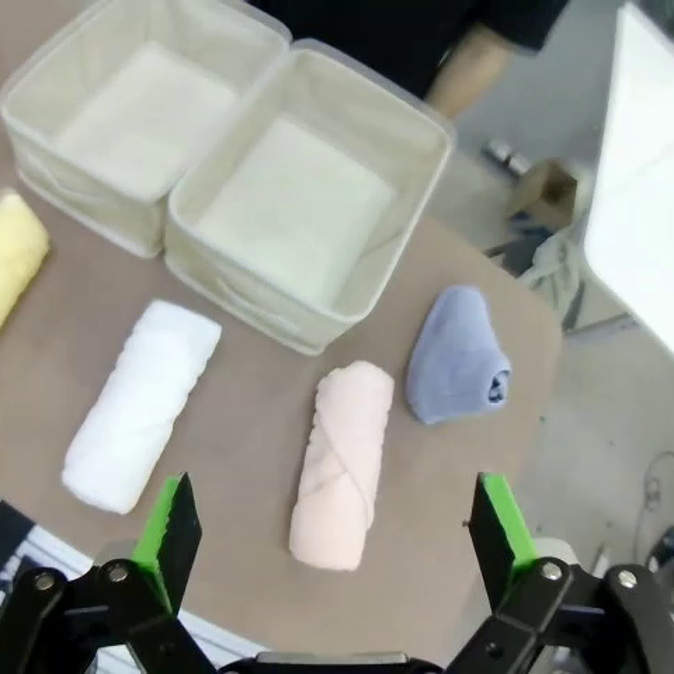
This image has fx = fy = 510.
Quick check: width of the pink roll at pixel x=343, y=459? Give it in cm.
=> Somewhere near 8.4 centimeters.
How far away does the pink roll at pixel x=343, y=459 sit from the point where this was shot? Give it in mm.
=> 526 millimeters, roughly.
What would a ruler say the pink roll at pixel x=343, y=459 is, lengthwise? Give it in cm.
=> Best guess, 22.8 centimeters.
